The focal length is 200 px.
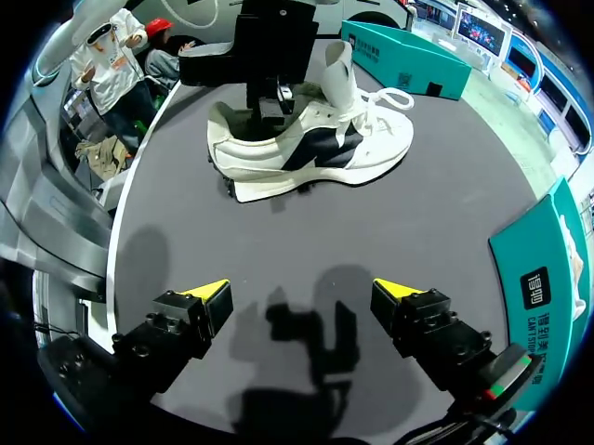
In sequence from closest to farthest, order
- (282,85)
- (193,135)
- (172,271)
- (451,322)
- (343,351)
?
1. (451,322)
2. (282,85)
3. (343,351)
4. (172,271)
5. (193,135)

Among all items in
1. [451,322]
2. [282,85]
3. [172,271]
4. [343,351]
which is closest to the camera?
[451,322]

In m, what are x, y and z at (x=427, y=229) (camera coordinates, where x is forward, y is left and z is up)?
(0.220, -0.172, -0.011)

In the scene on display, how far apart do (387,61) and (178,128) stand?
1.723ft

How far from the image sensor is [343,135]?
20.4 cm

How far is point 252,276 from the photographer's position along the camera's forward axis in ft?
0.703

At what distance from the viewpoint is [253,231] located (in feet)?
0.779

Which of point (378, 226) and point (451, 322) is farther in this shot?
point (378, 226)

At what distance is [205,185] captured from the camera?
10.84 inches

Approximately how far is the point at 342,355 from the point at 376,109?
0.306 m

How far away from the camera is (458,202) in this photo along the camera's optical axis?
231 millimetres

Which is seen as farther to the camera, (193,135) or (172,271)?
(193,135)

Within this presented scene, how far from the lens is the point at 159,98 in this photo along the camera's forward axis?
1.103 meters

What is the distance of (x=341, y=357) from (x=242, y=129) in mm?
272

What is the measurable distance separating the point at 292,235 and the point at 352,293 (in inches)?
3.78

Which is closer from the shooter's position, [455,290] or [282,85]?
[282,85]

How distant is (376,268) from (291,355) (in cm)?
13.5

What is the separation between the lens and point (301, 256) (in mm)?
220

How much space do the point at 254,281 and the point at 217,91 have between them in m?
0.501

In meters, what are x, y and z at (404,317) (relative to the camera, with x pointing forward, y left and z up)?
(0.071, -0.047, -0.043)

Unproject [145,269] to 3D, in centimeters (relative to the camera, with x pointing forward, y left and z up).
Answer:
(22.3, 22.5, -7.3)

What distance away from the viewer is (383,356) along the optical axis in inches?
6.41

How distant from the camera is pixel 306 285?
206 mm
